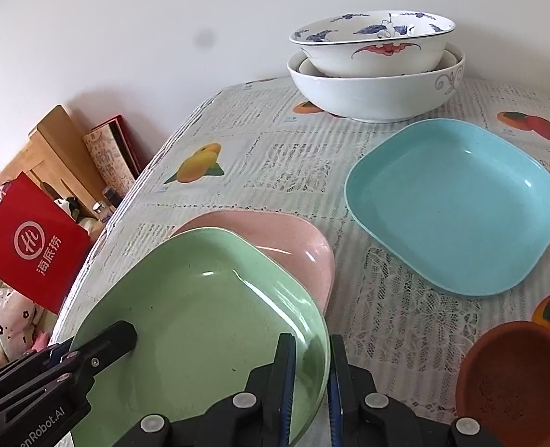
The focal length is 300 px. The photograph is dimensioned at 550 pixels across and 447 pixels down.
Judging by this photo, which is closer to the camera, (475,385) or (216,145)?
(475,385)

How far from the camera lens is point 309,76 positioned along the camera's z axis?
25.4 centimetres

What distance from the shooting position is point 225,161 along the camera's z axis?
0.327 meters

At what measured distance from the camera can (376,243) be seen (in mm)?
198

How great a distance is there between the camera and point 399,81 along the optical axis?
21.6cm

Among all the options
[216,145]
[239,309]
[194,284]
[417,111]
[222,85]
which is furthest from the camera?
[222,85]

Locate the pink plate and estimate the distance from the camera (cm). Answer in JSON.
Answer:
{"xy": [275, 239], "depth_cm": 20.9}

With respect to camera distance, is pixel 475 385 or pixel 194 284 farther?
pixel 194 284

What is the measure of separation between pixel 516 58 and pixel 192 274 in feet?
1.593

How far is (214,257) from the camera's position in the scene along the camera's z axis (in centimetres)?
17.2

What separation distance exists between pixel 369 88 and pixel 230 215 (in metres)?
0.159

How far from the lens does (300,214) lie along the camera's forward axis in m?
0.238

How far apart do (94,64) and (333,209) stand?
26.79 inches

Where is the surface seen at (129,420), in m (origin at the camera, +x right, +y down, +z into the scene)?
(-0.089, 0.108, 0.129)

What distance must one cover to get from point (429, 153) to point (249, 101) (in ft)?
0.955

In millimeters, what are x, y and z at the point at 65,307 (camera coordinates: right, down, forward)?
(-252, 86, 278)

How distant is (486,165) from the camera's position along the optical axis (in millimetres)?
195

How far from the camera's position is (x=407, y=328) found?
0.502ft
